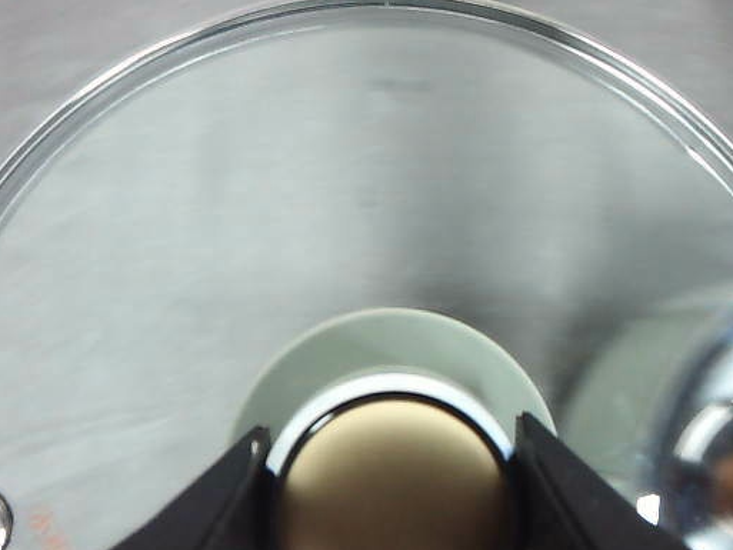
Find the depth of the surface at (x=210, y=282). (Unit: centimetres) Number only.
42.1

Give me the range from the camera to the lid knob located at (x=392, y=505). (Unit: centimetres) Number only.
8.4

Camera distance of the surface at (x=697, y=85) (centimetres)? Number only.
42.2

